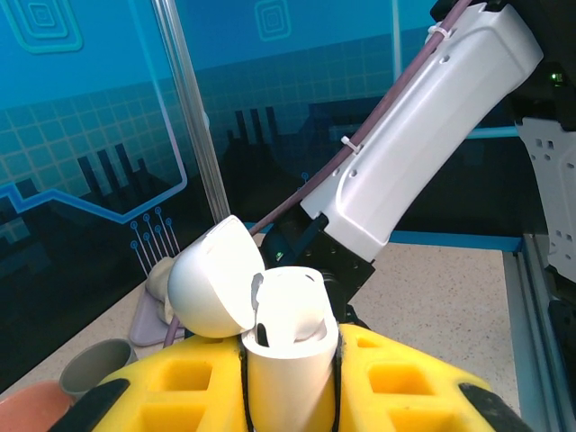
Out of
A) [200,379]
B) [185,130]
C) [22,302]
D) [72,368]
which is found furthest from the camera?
[185,130]

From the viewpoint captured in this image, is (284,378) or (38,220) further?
(38,220)

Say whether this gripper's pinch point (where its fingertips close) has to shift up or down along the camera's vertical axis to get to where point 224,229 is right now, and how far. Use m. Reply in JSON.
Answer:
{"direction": "up", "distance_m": 0.031}

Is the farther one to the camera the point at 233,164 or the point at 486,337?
the point at 233,164

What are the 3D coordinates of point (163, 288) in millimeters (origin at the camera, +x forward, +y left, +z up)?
(668, 238, -139)

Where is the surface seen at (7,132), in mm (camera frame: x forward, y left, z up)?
(551, 446, 132)

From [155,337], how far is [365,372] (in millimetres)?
610

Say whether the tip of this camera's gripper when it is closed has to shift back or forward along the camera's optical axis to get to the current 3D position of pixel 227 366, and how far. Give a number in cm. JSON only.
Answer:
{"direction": "back", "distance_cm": 2.4}

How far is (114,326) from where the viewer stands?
0.65 meters

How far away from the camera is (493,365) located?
438mm

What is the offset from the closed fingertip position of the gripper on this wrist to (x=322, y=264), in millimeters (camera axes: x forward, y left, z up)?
(143, -22, 2)

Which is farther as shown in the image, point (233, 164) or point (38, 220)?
point (233, 164)

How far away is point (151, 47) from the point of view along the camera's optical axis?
0.79m

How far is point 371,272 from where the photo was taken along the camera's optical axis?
24.7cm

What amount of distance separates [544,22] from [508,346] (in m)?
0.41

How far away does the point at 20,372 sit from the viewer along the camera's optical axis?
1.873 ft

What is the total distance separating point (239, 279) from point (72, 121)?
0.71 m

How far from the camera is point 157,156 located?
0.81 m

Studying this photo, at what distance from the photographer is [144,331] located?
61.5cm

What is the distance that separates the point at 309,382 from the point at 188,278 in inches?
1.25

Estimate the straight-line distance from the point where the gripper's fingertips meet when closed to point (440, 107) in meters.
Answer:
0.20

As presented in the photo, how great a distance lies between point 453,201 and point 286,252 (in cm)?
59.0

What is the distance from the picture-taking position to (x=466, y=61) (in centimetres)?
21.8

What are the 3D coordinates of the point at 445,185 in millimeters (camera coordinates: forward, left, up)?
(716, -324, 61)

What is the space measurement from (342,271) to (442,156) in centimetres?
10.5

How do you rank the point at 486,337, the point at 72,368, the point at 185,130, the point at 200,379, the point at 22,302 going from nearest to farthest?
the point at 200,379, the point at 72,368, the point at 486,337, the point at 22,302, the point at 185,130

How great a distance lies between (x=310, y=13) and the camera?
68.0 cm
